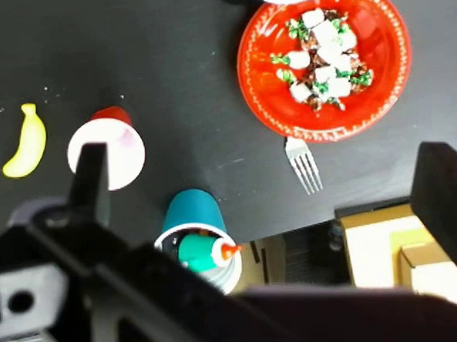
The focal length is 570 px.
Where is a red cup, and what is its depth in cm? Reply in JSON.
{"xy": [119, 159], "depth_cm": 65.4}
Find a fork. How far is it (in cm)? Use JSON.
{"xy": [304, 165], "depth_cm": 68.6}
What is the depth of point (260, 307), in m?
0.09
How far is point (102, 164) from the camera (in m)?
0.14
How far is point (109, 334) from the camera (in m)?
0.10
